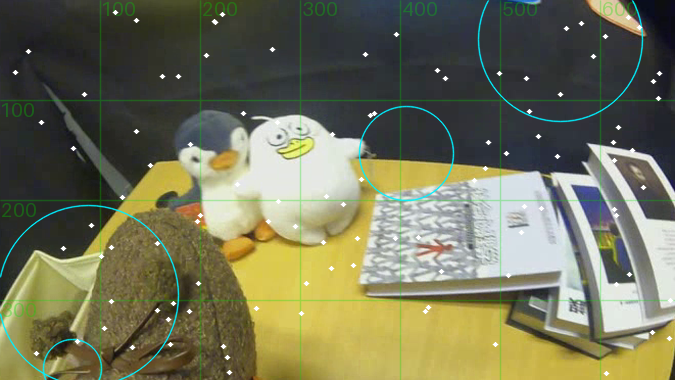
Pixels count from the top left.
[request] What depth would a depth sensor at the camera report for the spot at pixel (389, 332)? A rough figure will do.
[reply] Around 37 cm.
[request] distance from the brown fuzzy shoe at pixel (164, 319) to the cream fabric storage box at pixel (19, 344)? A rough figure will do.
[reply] Around 43 cm.
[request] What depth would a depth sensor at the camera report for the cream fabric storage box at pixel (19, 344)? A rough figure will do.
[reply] Around 25 cm.
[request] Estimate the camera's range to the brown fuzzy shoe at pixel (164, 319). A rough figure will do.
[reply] Around 11 cm.
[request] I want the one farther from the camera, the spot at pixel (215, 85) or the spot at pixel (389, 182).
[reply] The spot at pixel (215, 85).
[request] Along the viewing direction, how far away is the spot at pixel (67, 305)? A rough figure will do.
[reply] Around 36 cm.
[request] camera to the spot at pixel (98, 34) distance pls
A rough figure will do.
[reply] Around 60 cm.
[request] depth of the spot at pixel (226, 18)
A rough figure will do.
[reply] Around 58 cm.
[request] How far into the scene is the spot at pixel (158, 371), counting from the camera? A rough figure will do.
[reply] Around 9 cm.
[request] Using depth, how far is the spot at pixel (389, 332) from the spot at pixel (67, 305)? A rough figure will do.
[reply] Around 49 cm.
